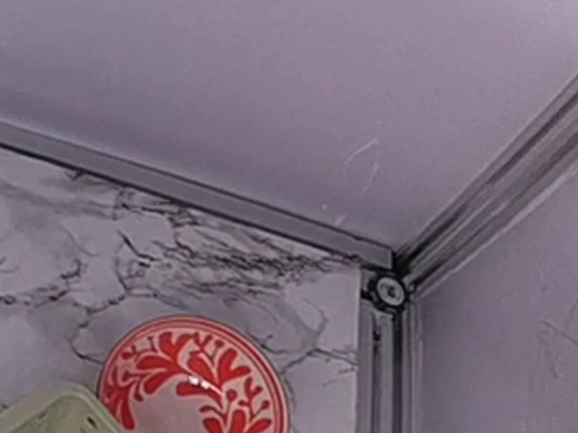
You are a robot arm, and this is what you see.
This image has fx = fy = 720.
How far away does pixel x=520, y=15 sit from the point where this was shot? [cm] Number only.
44.0
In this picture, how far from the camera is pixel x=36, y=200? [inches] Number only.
19.3
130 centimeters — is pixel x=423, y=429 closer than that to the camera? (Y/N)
Y
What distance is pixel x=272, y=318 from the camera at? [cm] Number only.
52.4
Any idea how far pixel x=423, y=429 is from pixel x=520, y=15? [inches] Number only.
12.8
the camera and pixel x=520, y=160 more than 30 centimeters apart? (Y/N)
Y
